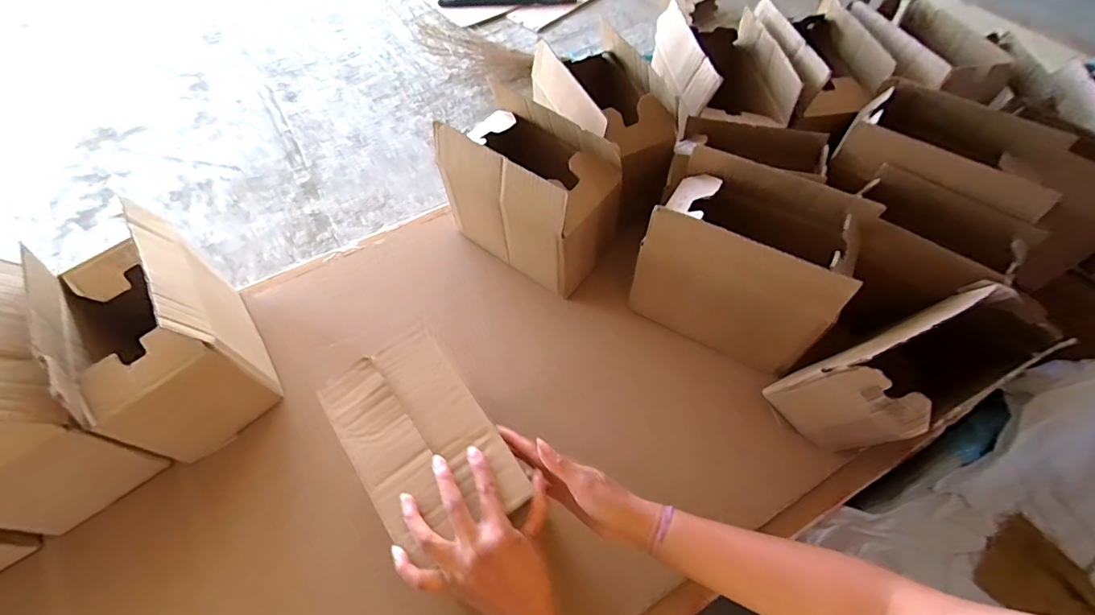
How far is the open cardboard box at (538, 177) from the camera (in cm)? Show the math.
Endpoints: (433, 122), (615, 233)
True size ≈ 31.4 cm
Size in pixels = √((615 − 433)² + (233 − 122)²) = 213 px
Focal length ≈ 480 px
Distance = focal length × true size ÷ size in pixels = 480 × 31.4 ÷ 213 = 70.8 cm
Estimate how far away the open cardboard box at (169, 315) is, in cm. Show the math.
Endpoints: (121, 199), (233, 438)
True size ≈ 32.4 cm
Size in pixels = √((233 − 121)² + (438 − 199)²) = 264 px
Distance = focal length × true size ÷ size in pixels = 480 × 32.4 ÷ 264 = 58.9 cm
